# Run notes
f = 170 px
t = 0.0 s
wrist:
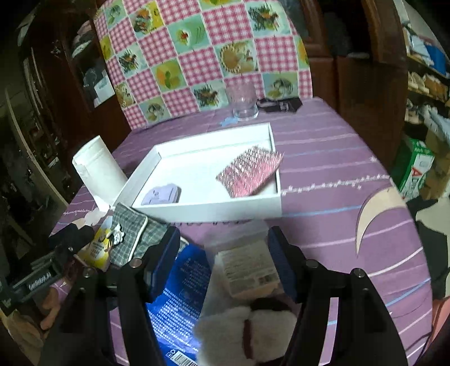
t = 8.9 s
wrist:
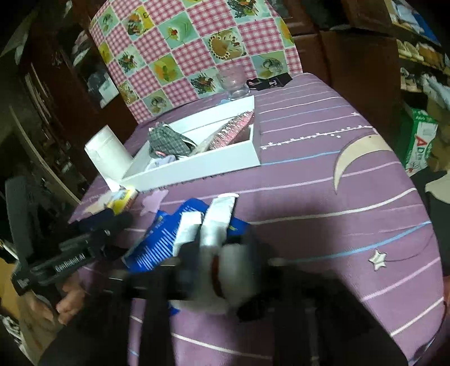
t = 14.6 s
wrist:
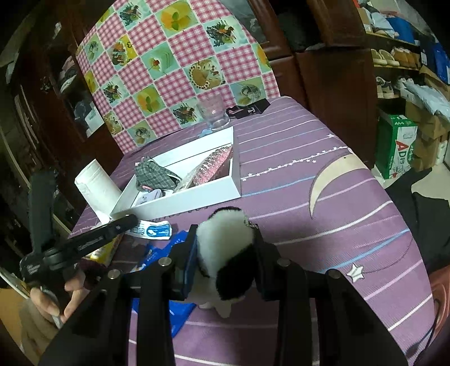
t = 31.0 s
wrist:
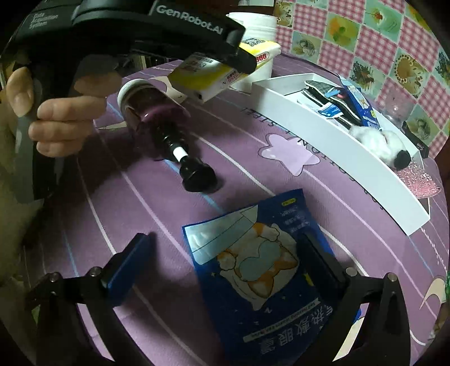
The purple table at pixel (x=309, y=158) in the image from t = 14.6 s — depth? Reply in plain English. 250 millimeters from the camera.
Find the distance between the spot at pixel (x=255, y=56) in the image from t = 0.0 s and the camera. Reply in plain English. The depth is 411 millimeters.
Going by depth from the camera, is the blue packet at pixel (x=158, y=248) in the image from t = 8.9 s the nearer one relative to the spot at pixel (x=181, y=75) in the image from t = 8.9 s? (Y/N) Y
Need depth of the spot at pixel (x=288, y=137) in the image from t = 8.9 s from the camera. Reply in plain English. Estimated at 247 millimeters.
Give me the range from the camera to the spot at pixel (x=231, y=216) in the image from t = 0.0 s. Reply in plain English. That's 208 millimeters.
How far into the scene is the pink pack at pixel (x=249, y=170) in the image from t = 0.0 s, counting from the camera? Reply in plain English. Approximately 217 millimeters.
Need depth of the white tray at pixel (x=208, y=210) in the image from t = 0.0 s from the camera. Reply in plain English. About 205 millimeters from the camera.
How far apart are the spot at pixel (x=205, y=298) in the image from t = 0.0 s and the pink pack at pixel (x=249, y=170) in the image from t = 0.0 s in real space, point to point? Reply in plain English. Best guess: 156 millimeters.
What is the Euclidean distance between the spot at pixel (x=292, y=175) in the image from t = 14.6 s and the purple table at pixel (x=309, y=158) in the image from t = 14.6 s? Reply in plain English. Looks like 49 millimeters.
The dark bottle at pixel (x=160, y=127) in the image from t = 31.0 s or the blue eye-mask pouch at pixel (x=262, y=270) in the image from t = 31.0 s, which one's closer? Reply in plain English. The blue eye-mask pouch is nearer.
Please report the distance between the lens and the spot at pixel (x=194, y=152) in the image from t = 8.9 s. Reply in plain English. Looks like 292 millimeters.
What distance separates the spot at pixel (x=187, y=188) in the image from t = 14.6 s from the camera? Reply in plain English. It's about 268 millimeters away.
